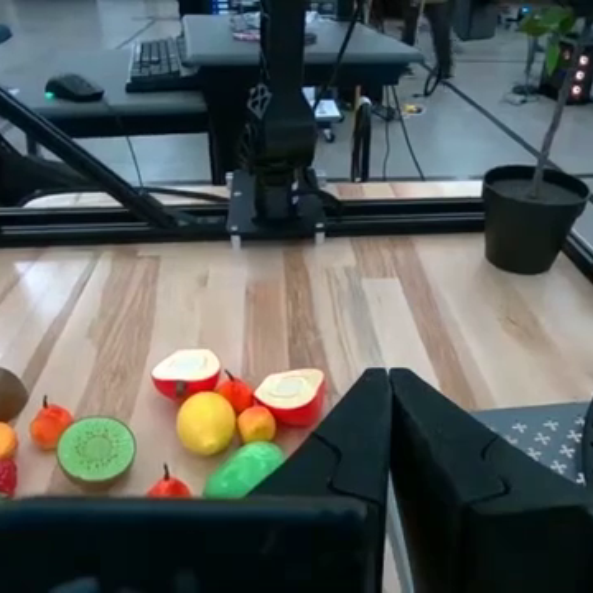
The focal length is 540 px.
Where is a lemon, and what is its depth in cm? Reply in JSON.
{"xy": [208, 414], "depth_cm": 39.1}
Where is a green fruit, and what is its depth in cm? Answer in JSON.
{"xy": [98, 443], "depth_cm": 37.0}
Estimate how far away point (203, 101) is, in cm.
102.9
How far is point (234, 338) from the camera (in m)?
0.53
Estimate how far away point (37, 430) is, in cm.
39.8
